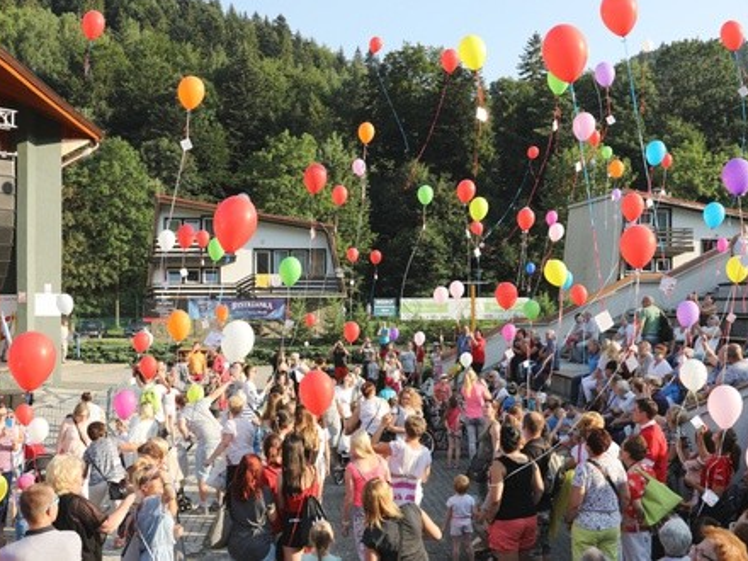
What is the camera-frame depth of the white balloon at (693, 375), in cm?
861.7
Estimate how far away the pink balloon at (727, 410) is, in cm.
702.0
